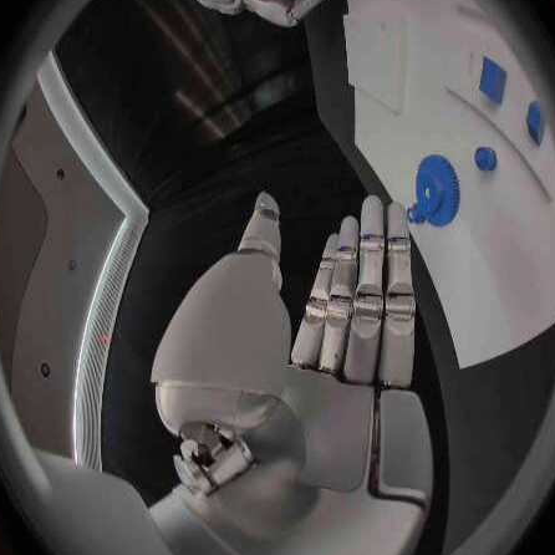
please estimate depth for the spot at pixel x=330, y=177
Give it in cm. 86.6
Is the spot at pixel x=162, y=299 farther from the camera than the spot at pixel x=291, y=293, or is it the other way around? spot at pixel x=162, y=299
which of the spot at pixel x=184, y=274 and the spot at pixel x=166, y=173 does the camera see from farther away spot at pixel x=166, y=173
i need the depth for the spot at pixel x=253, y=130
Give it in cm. 106.7
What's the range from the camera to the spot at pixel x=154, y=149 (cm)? 111.2
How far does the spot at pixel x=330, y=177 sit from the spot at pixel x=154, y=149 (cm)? 149.1
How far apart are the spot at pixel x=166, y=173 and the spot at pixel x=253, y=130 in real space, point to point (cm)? 92.1
